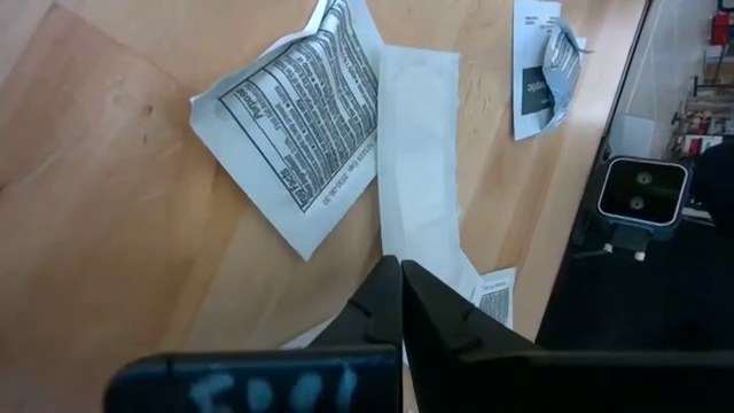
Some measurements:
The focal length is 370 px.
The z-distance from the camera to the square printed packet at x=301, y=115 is 8.6 cm.
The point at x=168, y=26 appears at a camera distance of 6.5 cm.
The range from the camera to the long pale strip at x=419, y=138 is 11.7 cm.
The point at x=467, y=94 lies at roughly 13.5 cm from the camera.
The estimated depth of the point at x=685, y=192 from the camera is 22.6 cm.
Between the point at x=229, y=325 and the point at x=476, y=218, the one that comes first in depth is the point at x=229, y=325.
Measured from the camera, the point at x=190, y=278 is 7.6 cm away.
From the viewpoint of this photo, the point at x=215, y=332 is 8.2 cm away.
